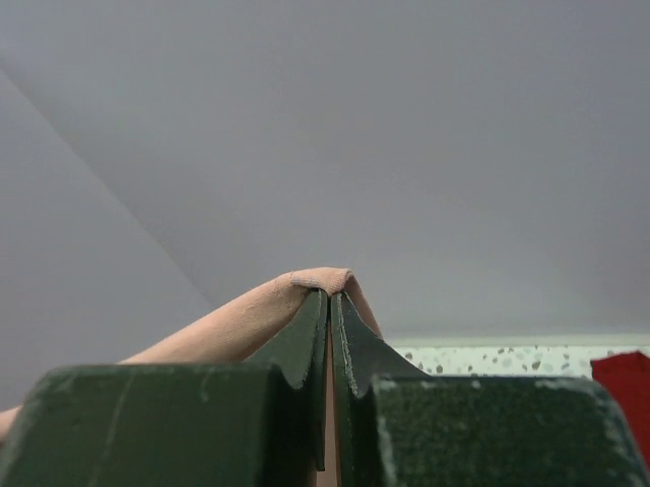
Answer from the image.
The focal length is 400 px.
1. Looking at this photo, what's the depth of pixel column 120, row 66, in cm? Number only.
66.1
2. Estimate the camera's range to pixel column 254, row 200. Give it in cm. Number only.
76.8
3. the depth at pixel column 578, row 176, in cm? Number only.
53.6
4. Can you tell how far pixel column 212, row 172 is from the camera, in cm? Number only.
75.6
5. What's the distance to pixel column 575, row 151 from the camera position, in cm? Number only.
51.6
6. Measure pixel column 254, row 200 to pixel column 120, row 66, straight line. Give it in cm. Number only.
31.4
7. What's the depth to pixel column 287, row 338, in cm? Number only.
9.6
